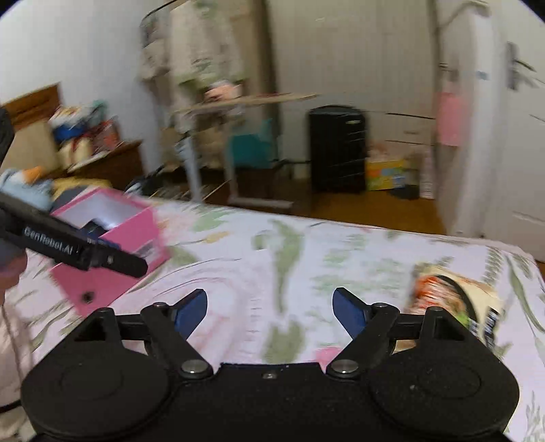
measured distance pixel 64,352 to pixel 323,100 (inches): 68.3
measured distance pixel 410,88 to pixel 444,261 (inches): 56.9
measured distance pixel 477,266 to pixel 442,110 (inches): 42.5
